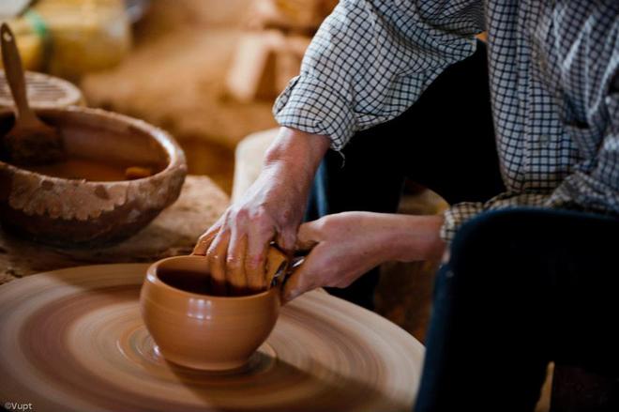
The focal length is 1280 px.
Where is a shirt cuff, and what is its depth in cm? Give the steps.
Position in the image: (315, 111)
Edge pixels: (281, 92), (354, 131)
Apparent size = √((354 - 281)² + (131 - 92)²) = 83 px
True size ≈ 9.6 cm
Depth = focal length × true size / apparent size = 1280 × 9.6 / 83 = 148.0 cm
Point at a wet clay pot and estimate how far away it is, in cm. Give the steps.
Position in the image: (205, 313)
Edge pixels: (140, 302), (273, 327)
Apparent size = √((273 - 140)² + (327 - 302)²) = 135 px
True size ≈ 13.8 cm
Depth = focal length × true size / apparent size = 1280 × 13.8 / 135 = 130.8 cm
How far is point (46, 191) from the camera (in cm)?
155.9
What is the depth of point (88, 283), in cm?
147.1
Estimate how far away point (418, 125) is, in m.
1.588
